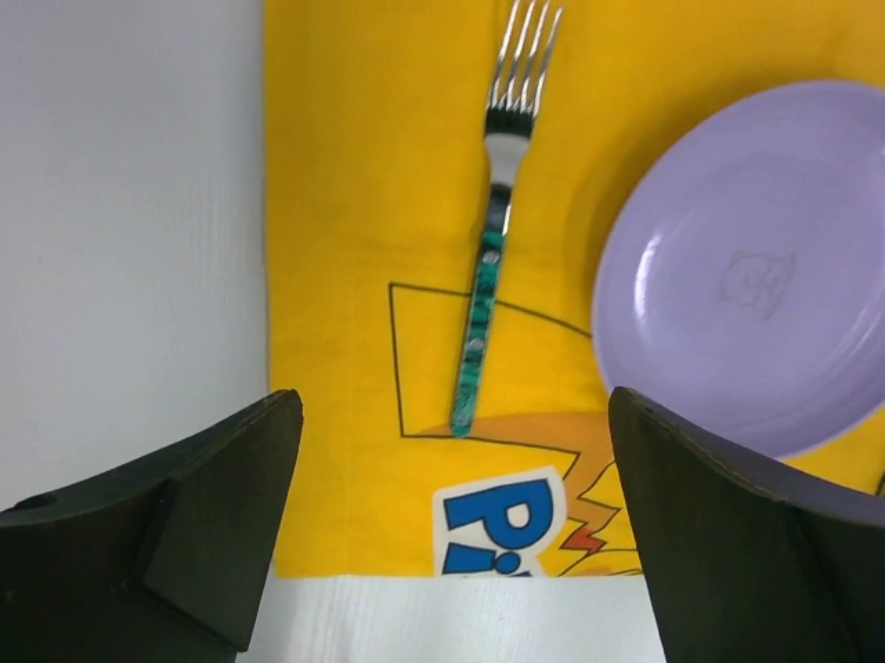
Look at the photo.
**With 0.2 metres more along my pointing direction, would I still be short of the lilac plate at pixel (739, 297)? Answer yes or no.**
no

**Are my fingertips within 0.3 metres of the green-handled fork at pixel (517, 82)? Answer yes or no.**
yes

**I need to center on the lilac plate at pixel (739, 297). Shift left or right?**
right

